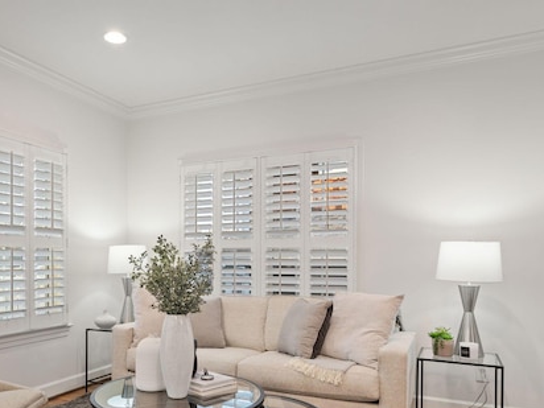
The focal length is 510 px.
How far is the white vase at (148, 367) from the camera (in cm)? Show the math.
Opposite edges: (147, 336), (152, 392)
Real size ≈ 29.4 cm
Size in the image = √((152 − 147)² + (392 − 336)²) = 56 px
Distance = focal length × real size / size in the image = 510 × 29.4 / 56 = 267.8 cm
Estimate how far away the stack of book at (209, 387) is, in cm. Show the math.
Opposite edges: (188, 390), (237, 380)
Real size ≈ 26.1 cm
Size in the image = √((237 − 188)² + (390 − 380)²) = 50 px
Distance = focal length × real size / size in the image = 510 × 26.1 / 50 = 266.2 cm
